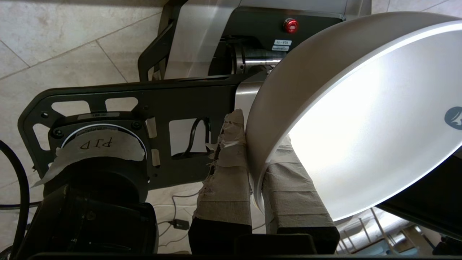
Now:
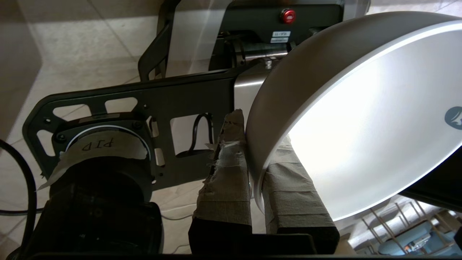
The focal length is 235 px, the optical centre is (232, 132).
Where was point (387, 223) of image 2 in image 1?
[351, 237]
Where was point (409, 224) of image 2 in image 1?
[373, 239]
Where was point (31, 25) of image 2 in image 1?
out of view
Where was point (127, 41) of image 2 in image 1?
[1, 35]
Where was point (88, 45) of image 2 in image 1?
out of view
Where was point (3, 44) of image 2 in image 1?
out of view
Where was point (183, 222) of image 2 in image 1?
hidden
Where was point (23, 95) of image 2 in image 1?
out of view
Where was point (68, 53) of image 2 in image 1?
out of view
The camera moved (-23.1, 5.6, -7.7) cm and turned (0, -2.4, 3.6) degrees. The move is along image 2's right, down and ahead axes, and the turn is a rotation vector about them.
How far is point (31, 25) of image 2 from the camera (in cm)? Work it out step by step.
In image 1: out of view, so can't triangulate
Estimated depth: about 52.2 cm
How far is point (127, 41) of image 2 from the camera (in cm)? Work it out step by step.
In image 1: (1, 35)
Lens distortion: small
With the camera's turn undone = (1, 35) rotated by (0, 2.4, -3.6) degrees = (14, 53)
Shift in x = 14 - 127 = -113 px
Pixels from centre = 14 - 232 = -218 px
Depth = (focal length * move right - pixels from centre * move ahead) / shift = (235 * (-23.1) - (-218) * (-7.7)) / (-113) = (-5428.5 - 1678.6) / (-113) = -7107.1 / (-113) = 62.9 cm
